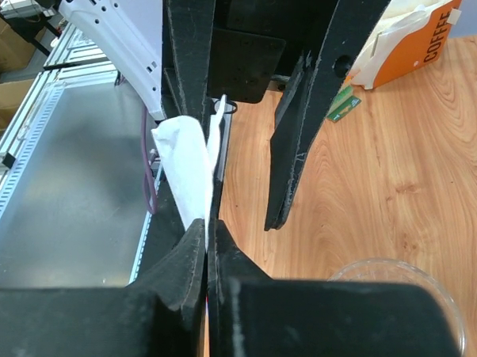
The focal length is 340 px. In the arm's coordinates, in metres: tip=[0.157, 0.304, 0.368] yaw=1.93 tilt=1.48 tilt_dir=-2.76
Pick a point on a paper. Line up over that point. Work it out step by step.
Paper: at (189, 157)
Spot straight below the gripper: (268, 352)
Offset right in the image: about 0.005 m (as if seen from straight overhead; perspective puts the point's pixel left of the landing spot)
Offset up in the image: about 0.018 m
Image right, in the arm's axes = (cos(yaw), sin(yaw)) = (cos(1.93), sin(1.93)) = (-0.352, 0.936)
Image up, in the arm's axes = (-sin(yaw), cos(yaw)) = (-0.936, -0.352)
Move = offset right * image right + offset up * image up = 0.005 * (-0.352, 0.936) + 0.018 * (-0.936, -0.352) = (-0.019, -0.002) m
Goal = tip + move = (0.157, 0.304) + (-0.019, -0.002) = (0.138, 0.302) m
Distance to move = sqrt((-0.019)^2 + (-0.002)^2) = 0.019 m
Lined up already (within 0.02 m)? 0.019 < 0.02, so yes
